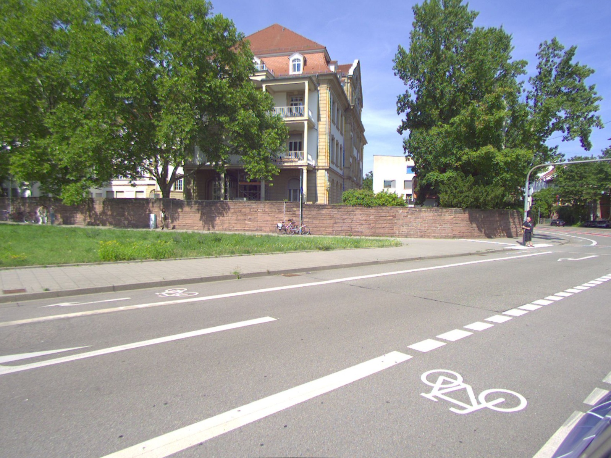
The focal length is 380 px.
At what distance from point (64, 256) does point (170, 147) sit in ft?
67.4

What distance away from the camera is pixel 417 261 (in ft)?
48.0

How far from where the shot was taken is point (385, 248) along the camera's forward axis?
17842 millimetres

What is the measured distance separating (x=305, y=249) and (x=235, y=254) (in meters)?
3.33

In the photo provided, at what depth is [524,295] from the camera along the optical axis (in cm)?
800

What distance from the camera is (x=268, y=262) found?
11.8m

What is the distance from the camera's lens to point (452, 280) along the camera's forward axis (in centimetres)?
989

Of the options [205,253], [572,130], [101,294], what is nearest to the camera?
[101,294]

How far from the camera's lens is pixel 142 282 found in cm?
825

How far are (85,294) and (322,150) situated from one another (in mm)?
33877

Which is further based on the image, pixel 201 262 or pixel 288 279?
pixel 201 262

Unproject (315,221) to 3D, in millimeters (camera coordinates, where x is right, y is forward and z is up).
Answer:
(739, 27374, 496)

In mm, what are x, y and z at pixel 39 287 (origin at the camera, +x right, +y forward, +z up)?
(-5231, 7334, -1103)

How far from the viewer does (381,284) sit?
8.98 meters

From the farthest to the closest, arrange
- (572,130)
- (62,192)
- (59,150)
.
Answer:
(62,192), (572,130), (59,150)

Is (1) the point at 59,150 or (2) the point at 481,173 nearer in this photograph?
(1) the point at 59,150

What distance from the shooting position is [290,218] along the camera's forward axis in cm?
2741

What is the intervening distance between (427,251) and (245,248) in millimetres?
8252

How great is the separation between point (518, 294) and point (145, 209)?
92.1 ft

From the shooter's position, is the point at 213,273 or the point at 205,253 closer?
the point at 213,273

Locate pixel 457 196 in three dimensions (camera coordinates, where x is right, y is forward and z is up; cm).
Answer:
(1171, 2960, 244)

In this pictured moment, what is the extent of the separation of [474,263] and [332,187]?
30.1 metres

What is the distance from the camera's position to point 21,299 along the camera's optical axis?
680 cm
